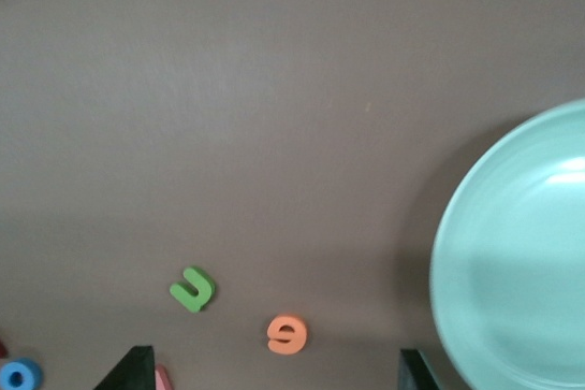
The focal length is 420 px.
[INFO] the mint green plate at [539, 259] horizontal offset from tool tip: 6.1in to the right
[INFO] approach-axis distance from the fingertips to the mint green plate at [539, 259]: 3.6in
